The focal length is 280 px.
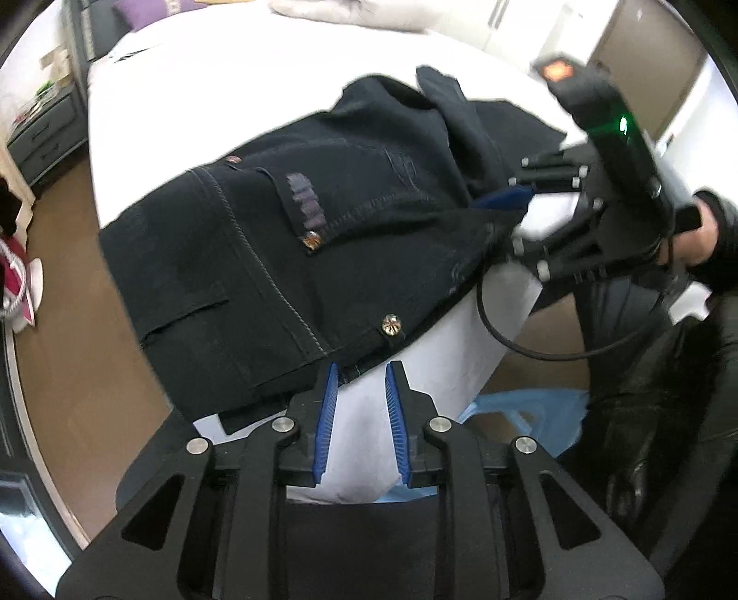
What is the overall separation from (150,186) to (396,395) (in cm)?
33.0

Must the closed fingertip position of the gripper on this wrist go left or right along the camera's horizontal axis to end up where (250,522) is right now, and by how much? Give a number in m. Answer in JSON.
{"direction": "left", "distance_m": 0.022}

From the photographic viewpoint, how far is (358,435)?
175 millimetres

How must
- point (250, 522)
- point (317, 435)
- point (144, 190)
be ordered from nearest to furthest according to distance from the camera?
point (250, 522)
point (317, 435)
point (144, 190)

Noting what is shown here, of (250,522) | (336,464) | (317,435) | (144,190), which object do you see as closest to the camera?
(250,522)

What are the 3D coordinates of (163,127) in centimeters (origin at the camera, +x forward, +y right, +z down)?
(29.8, -30.6, -26.1)

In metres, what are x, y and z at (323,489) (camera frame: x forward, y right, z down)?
(0.155, -0.026, 0.125)

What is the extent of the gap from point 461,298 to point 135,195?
355 mm

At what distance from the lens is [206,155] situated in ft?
0.88

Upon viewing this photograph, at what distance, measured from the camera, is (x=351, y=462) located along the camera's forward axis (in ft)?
0.55

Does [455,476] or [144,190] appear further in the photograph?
[144,190]

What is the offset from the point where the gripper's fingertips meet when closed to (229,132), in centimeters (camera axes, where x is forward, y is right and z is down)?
(16.3, -17.0, -24.6)

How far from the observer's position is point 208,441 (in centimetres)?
6.3

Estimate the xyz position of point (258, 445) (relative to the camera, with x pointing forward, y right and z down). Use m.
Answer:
(0.063, -0.027, 0.038)

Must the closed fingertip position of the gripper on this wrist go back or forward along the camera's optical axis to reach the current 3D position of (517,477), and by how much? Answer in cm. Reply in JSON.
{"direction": "back", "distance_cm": 7.8}

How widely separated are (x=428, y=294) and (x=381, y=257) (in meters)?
0.04

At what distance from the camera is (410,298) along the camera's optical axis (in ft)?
0.63

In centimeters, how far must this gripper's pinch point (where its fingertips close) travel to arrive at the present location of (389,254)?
9.4

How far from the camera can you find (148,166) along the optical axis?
25.3 centimetres

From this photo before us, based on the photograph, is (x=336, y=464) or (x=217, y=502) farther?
(x=336, y=464)

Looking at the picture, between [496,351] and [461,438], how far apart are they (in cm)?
17.6

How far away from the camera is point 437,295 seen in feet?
0.64

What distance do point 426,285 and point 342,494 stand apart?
0.15 m

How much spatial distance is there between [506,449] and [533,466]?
1.3 centimetres

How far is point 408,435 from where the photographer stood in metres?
0.07

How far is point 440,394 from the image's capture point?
0.643 ft

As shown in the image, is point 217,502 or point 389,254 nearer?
point 217,502
